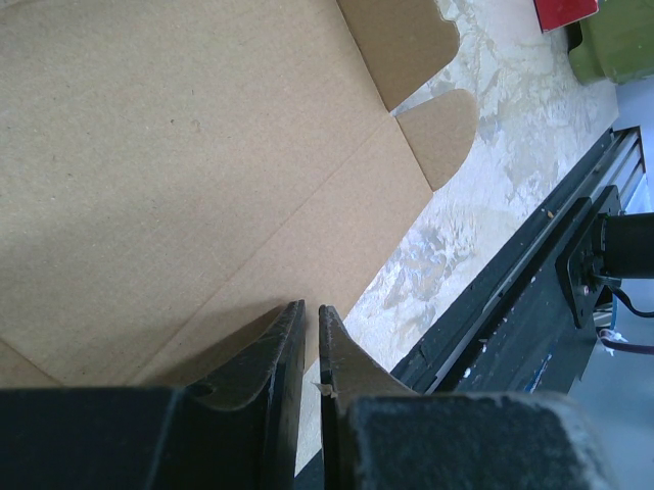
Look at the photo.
Depth reading at the cardboard seen at (209,167)?
5.2 in

Compute the lateral displacement of the cardboard seen at (209,167) from the center of the fingertips.
1.3 in left

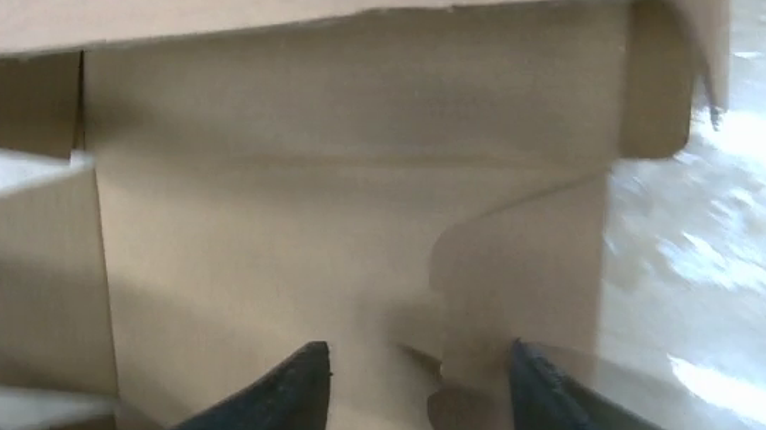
Depth reading at the box seen at (278,178)?
6.7 in

Compute the lateral displacement of the box seen at (278,178) from the center of the fingertips.
1.7 in left

